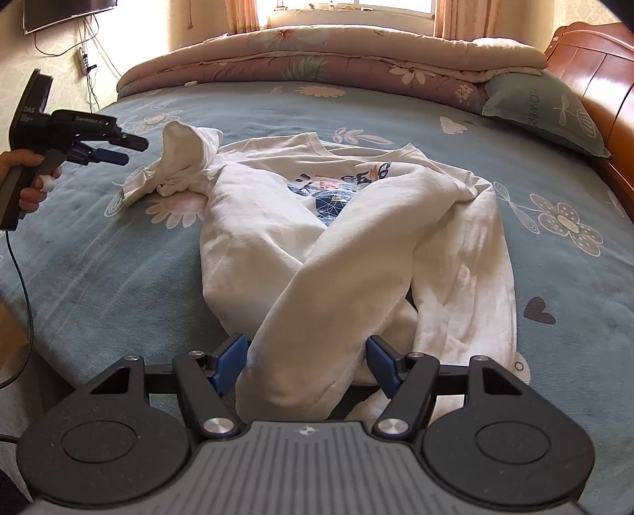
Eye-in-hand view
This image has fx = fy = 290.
Q: Please report the distance between the lens and the blue flowered sheet at 119,258. Reply in plain English.
A: The blue flowered sheet at 119,258 sits 11.5 in from the camera.
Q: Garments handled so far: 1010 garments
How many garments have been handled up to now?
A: 1010 garments
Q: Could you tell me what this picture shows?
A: A rumpled white long-sleeved top lies on a bed with a blue floral sheet, with a dark gripper in the foreground and a hand holding another black gripper device at the left.
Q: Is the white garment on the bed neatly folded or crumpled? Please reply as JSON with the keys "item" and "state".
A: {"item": "white garment", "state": "crumpled"}
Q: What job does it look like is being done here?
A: Probably folding or straightening clothing
